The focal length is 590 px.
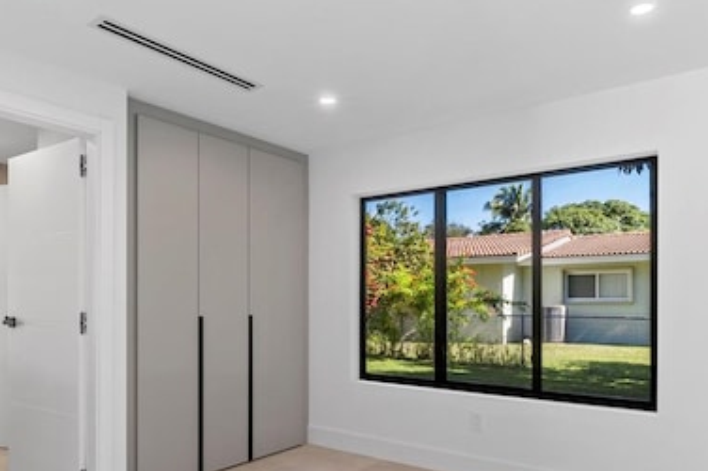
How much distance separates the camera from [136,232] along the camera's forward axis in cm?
378

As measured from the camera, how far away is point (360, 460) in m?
4.51

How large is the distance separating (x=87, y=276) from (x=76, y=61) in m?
1.23

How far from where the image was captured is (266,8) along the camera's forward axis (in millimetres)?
2723

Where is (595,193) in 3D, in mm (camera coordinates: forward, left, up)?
(4078, -1623, 273)

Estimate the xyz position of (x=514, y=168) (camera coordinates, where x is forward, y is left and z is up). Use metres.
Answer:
(4.19, -1.11, 0.45)

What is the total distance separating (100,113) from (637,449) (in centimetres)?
380

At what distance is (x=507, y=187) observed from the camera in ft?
14.5

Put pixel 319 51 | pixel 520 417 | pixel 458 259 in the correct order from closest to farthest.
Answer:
pixel 319 51 → pixel 520 417 → pixel 458 259

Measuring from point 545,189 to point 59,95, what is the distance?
316cm

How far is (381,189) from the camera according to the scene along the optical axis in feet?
15.9

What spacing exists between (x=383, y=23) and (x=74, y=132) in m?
1.94

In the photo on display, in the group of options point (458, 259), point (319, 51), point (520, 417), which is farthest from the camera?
point (458, 259)

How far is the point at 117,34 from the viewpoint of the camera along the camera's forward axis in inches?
115

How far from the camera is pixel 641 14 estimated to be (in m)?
2.86

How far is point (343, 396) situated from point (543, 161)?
2437 millimetres

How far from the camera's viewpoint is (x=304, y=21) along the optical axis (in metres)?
2.86

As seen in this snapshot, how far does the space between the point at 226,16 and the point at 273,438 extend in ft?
10.8

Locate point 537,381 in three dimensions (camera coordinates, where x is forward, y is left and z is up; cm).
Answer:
(404, -126, -101)

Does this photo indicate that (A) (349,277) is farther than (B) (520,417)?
Yes

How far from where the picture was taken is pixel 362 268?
16.4 ft

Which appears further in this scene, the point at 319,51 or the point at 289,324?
the point at 289,324

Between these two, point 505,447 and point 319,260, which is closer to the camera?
point 505,447
